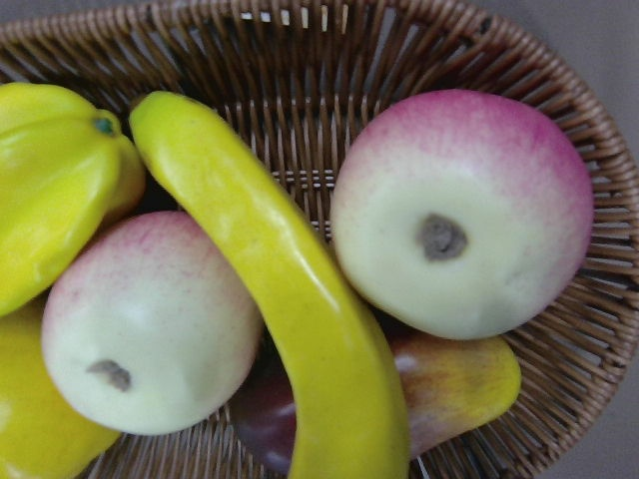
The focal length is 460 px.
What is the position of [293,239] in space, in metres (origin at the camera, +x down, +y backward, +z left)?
(0.000, -0.145, 0.009)

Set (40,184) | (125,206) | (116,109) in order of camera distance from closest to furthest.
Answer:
(40,184) → (125,206) → (116,109)

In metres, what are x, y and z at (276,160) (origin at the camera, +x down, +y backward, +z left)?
(-0.033, -0.196, 0.019)

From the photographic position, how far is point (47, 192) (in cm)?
14.7

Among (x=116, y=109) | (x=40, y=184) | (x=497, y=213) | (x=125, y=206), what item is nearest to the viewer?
(x=497, y=213)

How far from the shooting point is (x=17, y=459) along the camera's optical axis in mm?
170

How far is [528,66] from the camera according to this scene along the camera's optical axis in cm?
14.6

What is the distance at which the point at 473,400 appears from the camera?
0.172m

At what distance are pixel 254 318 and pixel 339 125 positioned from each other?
0.278 feet

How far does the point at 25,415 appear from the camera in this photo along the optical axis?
0.172 m

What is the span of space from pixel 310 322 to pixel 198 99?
10.3 cm

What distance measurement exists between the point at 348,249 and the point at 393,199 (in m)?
0.022

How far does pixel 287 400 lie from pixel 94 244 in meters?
0.091

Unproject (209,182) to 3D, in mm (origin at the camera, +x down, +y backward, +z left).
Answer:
(-18, -150, 36)

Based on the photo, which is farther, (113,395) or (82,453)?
(82,453)

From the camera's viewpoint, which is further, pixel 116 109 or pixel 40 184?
pixel 116 109

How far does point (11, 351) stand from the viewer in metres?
0.182

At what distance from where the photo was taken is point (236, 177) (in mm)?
150

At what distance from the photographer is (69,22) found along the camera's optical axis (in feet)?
0.484

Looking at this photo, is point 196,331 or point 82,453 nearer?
point 196,331

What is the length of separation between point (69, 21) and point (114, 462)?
0.205 metres

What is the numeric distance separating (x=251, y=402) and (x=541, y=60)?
0.160m

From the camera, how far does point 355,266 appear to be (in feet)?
0.457
